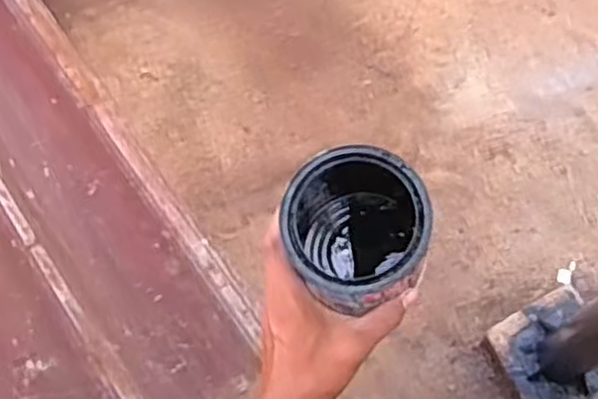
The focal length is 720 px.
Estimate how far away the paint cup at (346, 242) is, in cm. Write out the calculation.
Edges: (355, 145), (356, 317)
Real size ≈ 13.7 cm
Apparent size = sqrt((356 - 355)^2 + (317 - 145)^2) = 172 px
Distance from the camera = focal length * real size / apparent size = 720 * 13.7 / 172 = 57.3 cm
